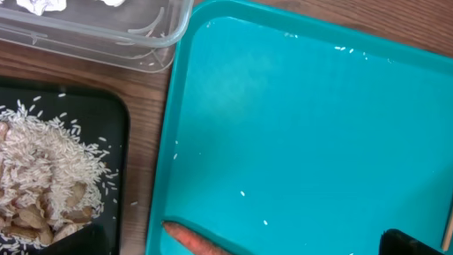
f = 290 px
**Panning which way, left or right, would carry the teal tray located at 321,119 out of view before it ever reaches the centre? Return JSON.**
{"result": "left"}

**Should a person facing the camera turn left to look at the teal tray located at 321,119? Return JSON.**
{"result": "yes"}

